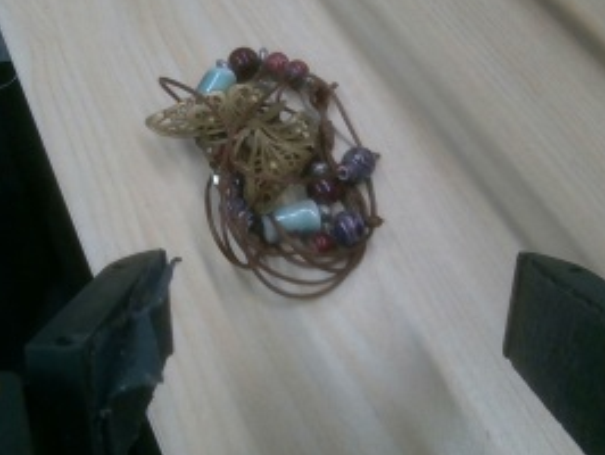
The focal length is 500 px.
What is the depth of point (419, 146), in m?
0.154
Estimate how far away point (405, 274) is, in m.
0.138
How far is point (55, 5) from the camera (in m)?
0.176
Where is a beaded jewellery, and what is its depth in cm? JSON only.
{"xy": [292, 203], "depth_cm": 13.6}
